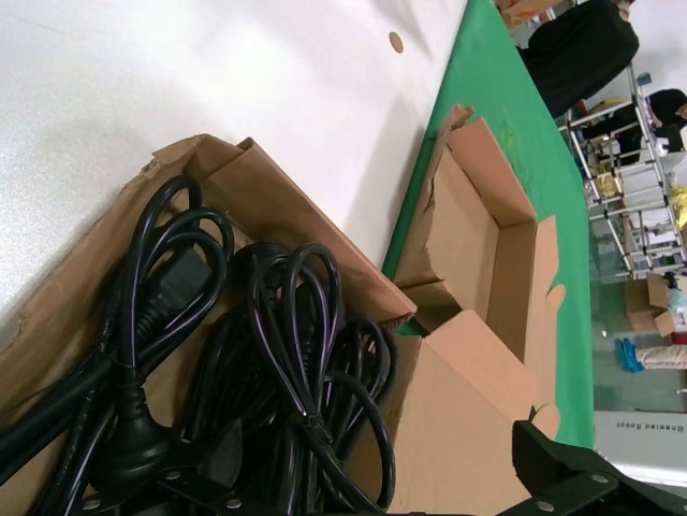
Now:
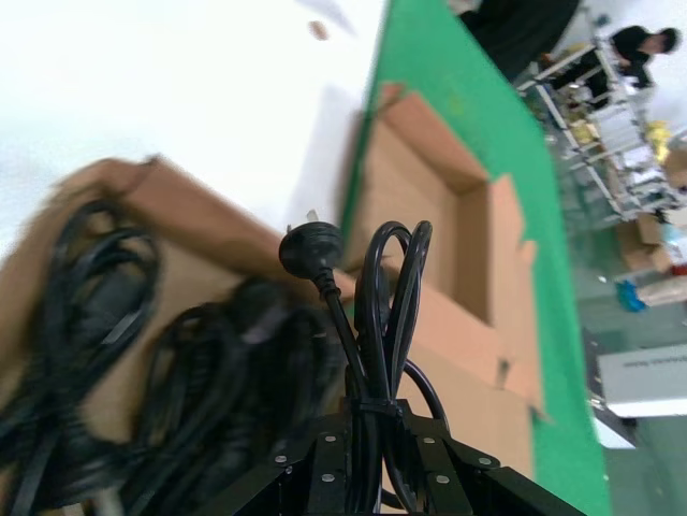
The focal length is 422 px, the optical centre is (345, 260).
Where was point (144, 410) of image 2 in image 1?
[191, 399]
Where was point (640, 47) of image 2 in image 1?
[678, 111]
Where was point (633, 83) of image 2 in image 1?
[664, 145]
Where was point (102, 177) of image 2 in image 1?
[194, 153]
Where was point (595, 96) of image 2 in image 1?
[624, 151]
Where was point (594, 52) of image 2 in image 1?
[632, 108]
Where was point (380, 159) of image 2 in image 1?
[436, 180]
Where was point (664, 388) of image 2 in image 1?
[655, 455]
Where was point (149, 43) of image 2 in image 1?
[243, 25]
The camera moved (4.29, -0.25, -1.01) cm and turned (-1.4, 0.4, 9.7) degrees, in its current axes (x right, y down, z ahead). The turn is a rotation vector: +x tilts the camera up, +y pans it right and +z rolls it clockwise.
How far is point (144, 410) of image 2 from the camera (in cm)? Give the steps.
In image 1: (191, 399)
Lens distortion: small
Corrected for the turn = (191, 399) rotated by (1.4, -0.4, -9.7) degrees = (214, 412)
Disparity in x = 214 − 144 = 70 px
Pixels from centre = 214 − 345 = -131 px
Depth = (focal length × move right − pixels from centre × move ahead) / disparity = (422 × 4.29 − (-131) × (-1.01)) / 70 = (1810.38 − 132.31) / 70 = 1678.07 / 70 = 24.0 cm
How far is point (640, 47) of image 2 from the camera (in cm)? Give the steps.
In image 1: (678, 111)
Lens distortion: small
Corrected for the turn = (678, 111) rotated by (1.4, -0.4, -9.7) degrees = (646, 46)
Disparity in x = 646 − 640 = 6 px, too small to triangulate
Estimated depth ≈ 404.0 cm
